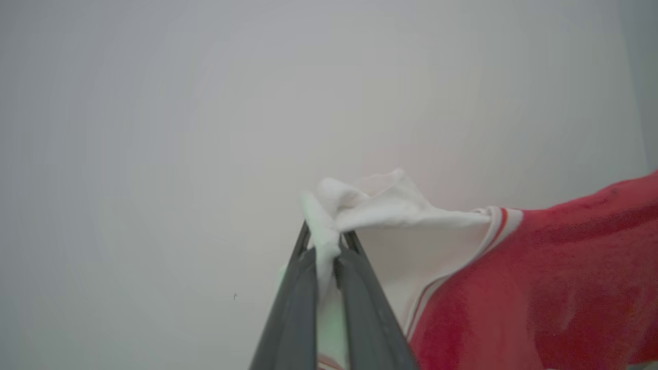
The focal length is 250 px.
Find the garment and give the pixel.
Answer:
(539, 278)

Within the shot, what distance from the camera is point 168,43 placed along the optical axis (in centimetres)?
22.2

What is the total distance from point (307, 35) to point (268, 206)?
0.521ft

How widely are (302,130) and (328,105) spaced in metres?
0.033

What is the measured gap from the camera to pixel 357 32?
8.98 inches

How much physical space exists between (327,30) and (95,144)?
231 millimetres

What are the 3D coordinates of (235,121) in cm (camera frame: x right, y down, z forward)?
(-8.4, -5.0, 22.7)

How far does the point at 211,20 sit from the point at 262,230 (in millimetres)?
196

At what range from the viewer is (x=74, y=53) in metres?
0.215

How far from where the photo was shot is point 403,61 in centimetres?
22.9

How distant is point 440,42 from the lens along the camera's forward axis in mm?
230

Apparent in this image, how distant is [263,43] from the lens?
22.7cm

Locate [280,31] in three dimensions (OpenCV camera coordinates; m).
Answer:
(-0.044, -0.132, 0.227)

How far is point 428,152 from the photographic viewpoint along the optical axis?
0.235 metres

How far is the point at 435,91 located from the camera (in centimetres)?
23.1
